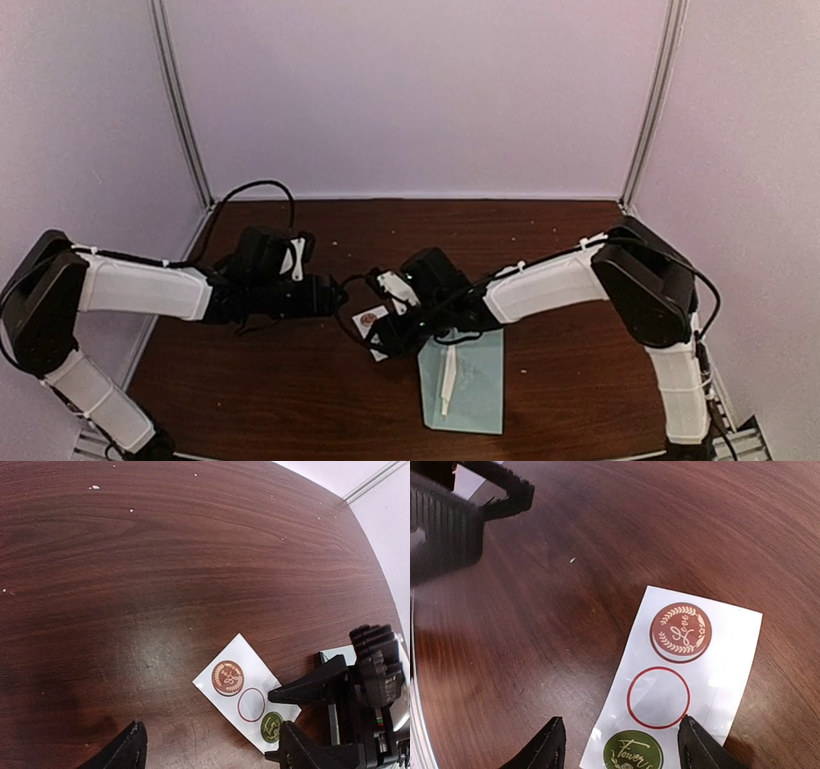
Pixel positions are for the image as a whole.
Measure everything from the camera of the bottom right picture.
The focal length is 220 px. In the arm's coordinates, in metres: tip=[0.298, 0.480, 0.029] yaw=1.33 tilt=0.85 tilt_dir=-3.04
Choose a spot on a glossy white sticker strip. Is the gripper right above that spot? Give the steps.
Glossy white sticker strip: at (711, 653)
Going straight down, the gripper lands at: (631, 726)
Gap right in the image ≈ 0.044 m
Gap up in the image ≈ 0.034 m
Image right, in the arm's axes = (cos(yaw), sin(yaw)) = (cos(1.33), sin(1.33)) = (0.238, 0.971)
Image up, in the arm's axes = (-sin(yaw), cos(yaw)) = (-0.971, 0.238)
Move = gap right · image right + gap up · image up = 0.044 · (0.238, 0.971) + 0.034 · (-0.971, 0.238) = (-0.023, 0.051) m
New position = tip + move = (0.298, 0.480) + (-0.023, 0.051) = (0.275, 0.531) m
Length of the move = √((-0.023)² + 0.051²) = 0.056 m
Lined up (within 0.02 m)? 0.056 ≥ 0.02, so no
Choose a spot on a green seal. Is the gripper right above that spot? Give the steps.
Green seal: at (633, 753)
Going straight down, the gripper lands at: (631, 726)
Gap right in the image ≈ 0.001 m
Gap up in the image ≈ -0.015 m
Image right, in the arm's axes = (cos(yaw), sin(yaw)) = (cos(1.33), sin(1.33)) = (0.238, 0.971)
Image up, in the arm's axes = (-sin(yaw), cos(yaw)) = (-0.971, 0.238)
Move = gap right · image right + gap up · image up = 0.001 · (0.238, 0.971) + (-0.015) · (-0.971, 0.238) = (0.015, -0.003) m
New position = tip + move = (0.298, 0.480) + (0.015, -0.003) = (0.313, 0.477) m
Length of the move = √(0.015² + (-0.003)²) = 0.015 m
Lined up (within 0.02 m)? 0.015 < 0.02, so yes
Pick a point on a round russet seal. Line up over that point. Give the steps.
Round russet seal: at (680, 631)
Going straight down, the gripper lands at: (631, 726)
Gap right in the image ≈ 0.029 m
Gap up in the image ≈ 0.048 m
Image right, in the arm's axes = (cos(yaw), sin(yaw)) = (cos(1.33), sin(1.33)) = (0.238, 0.971)
Image up, in the arm's axes = (-sin(yaw), cos(yaw)) = (-0.971, 0.238)
Move = gap right · image right + gap up · image up = 0.029 · (0.238, 0.971) + 0.048 · (-0.971, 0.238) = (-0.040, 0.040) m
New position = tip + move = (0.298, 0.480) + (-0.040, 0.040) = (0.258, 0.520) m
Length of the move = √((-0.040)² + 0.040²) = 0.057 m
Lined up to begin with (within 0.02 m)? 0.057 ≥ 0.02, so no
